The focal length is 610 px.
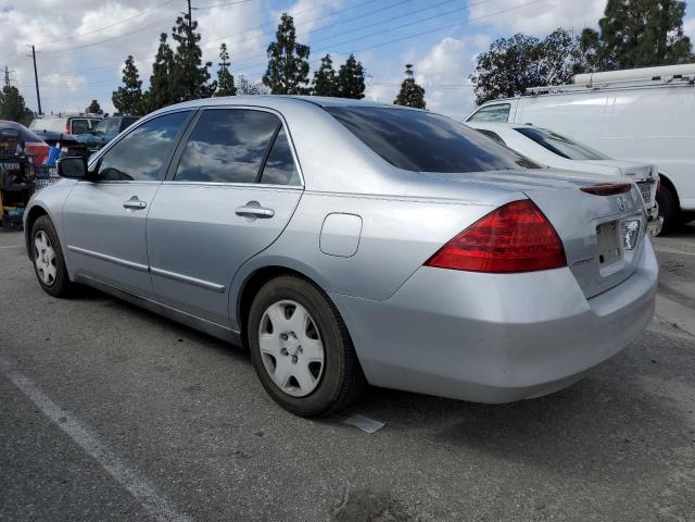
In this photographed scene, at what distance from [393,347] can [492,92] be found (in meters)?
31.3

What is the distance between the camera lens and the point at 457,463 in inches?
105

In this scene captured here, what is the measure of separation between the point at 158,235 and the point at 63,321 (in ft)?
4.86

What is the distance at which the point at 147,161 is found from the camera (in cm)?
402

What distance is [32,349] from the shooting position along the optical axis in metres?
3.97

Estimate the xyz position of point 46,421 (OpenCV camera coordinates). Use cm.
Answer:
(-148, 78, 297)

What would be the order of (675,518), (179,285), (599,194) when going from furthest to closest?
(179,285) → (599,194) → (675,518)

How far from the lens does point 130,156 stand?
13.8 feet

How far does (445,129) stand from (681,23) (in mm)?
30914

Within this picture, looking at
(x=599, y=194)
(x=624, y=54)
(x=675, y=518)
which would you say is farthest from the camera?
(x=624, y=54)

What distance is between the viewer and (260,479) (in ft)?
8.25

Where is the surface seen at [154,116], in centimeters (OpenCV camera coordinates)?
(-132, -98, 414)

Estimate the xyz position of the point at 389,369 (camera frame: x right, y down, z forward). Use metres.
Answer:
(0.18, 0.47, 2.62)

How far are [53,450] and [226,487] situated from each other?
86 cm

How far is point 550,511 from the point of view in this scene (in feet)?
7.63

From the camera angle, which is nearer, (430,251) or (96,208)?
(430,251)

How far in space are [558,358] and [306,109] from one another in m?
1.77

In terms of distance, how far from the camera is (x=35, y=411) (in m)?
3.07

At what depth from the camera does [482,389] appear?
7.89 feet

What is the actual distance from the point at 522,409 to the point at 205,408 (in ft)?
5.44

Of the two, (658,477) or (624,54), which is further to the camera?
(624,54)

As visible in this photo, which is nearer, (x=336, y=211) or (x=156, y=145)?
(x=336, y=211)

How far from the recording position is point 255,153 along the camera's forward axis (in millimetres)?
3285
